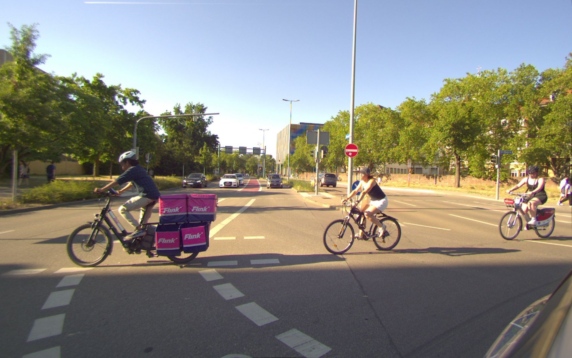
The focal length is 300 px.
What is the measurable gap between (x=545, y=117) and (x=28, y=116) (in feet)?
193

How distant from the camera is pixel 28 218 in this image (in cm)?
944

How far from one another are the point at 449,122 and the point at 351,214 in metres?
33.6

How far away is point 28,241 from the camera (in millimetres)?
6372

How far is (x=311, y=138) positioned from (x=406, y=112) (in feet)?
142

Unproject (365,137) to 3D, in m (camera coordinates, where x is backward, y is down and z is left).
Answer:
(-61.24, -7.55, -17.26)

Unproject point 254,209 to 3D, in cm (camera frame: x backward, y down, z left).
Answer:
(-1235, 136, 115)

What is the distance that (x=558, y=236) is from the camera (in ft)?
23.0

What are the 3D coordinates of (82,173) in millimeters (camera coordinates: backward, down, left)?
(-50355, -389, 34013)

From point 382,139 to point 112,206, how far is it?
224 feet

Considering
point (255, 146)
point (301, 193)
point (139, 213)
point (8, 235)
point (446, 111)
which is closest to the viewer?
point (139, 213)

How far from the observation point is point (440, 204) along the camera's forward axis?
15.1 meters

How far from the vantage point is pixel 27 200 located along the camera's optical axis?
1289 cm

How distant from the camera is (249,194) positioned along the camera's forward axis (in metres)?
20.3

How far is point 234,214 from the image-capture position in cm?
1063

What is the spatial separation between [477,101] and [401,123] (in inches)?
577

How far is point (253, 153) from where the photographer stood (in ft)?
230

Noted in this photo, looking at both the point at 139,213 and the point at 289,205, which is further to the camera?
the point at 289,205

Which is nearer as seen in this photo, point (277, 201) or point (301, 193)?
point (277, 201)

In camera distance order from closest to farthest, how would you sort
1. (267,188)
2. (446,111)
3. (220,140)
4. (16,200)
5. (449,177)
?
1. (16,200)
2. (267,188)
3. (446,111)
4. (449,177)
5. (220,140)

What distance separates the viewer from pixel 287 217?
10.0 meters

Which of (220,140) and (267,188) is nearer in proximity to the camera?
(267,188)

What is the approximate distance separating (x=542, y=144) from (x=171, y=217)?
49.9 metres
